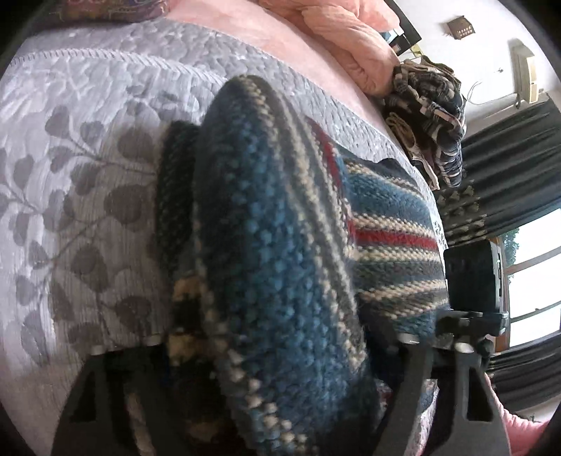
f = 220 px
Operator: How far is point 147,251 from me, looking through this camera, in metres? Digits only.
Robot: 0.095
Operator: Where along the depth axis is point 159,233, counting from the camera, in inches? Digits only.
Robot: 3.8
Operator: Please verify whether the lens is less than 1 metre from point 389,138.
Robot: yes
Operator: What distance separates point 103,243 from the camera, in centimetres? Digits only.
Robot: 8.1
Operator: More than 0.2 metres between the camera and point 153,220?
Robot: no
